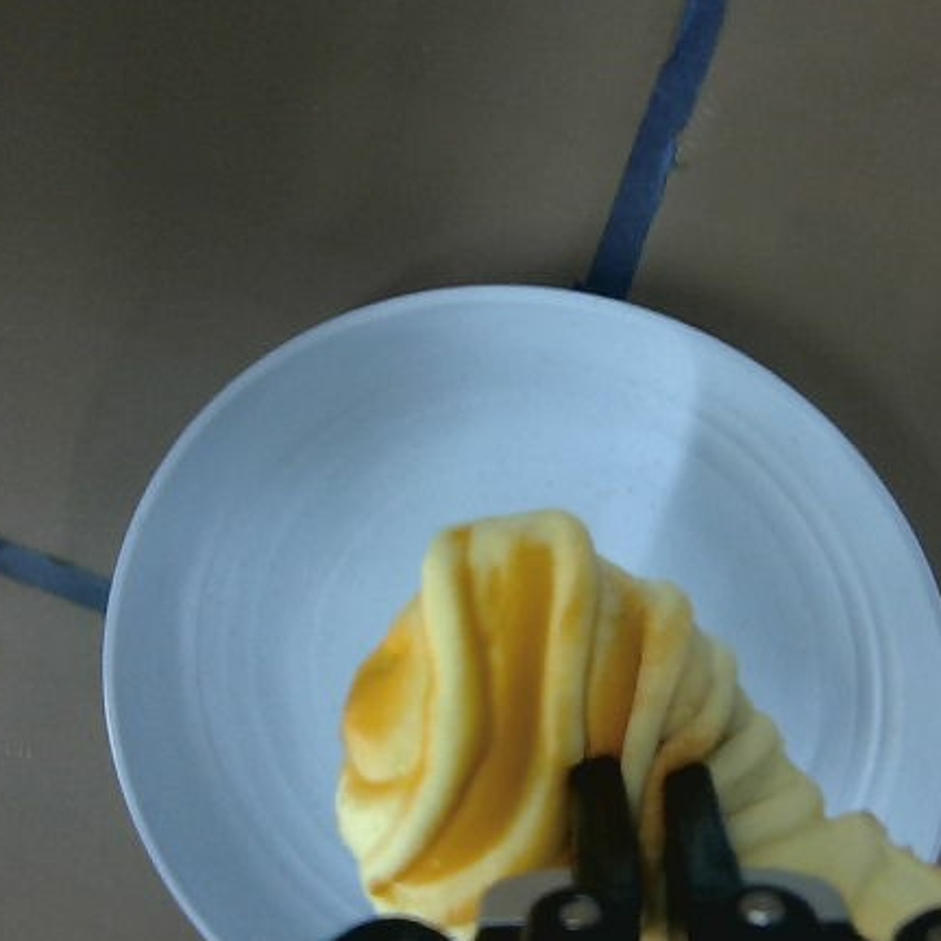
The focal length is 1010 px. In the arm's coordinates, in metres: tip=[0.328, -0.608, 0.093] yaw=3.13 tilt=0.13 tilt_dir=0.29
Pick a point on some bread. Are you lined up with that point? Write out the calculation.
Bread: at (519, 726)
Where the gripper would land: (664, 643)
Gap right in the image ≈ -0.016 m
Gap up in the image ≈ 0.022 m (as if seen from straight overhead; perspective puts the point's pixel below the landing spot)
Image right, in the arm's axes = (cos(yaw), sin(yaw)) = (cos(3.13), sin(3.13)) = (-1.000, 0.012)
Image up, in the arm's axes = (-sin(yaw), cos(yaw)) = (-0.012, -1.000)
Move = gap right × image right + gap up × image up = -0.016 × (-1.000, 0.012) + 0.022 × (-0.012, -1.000) = (0.016, -0.022) m
Target = tip + move = (0.328, -0.608) + (0.016, -0.022) = (0.344, -0.630) m
Length of the move = √(0.016² + (-0.022)²) = 0.027 m
Lined up (within 0.02 m)? 0.027 ≥ 0.02, so no
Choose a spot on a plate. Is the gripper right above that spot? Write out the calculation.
Plate: at (279, 571)
Where the gripper would land: (664, 643)
Gap right in the image ≈ -0.096 m
Gap up in the image ≈ 0.020 m
Image right, in the arm's axes = (cos(yaw), sin(yaw)) = (cos(3.13), sin(3.13)) = (-1.000, 0.012)
Image up, in the arm's axes = (-sin(yaw), cos(yaw)) = (-0.012, -1.000)
Move = gap right × image right + gap up × image up = -0.096 × (-1.000, 0.012) + 0.020 × (-0.012, -1.000) = (0.096, -0.021) m
Target = tip + move = (0.328, -0.608) + (0.096, -0.021) = (0.424, -0.629) m
Length of the move = √(0.096² + (-0.021)²) = 0.098 m
Lined up (within 0.02 m)? 0.098 ≥ 0.02, so no
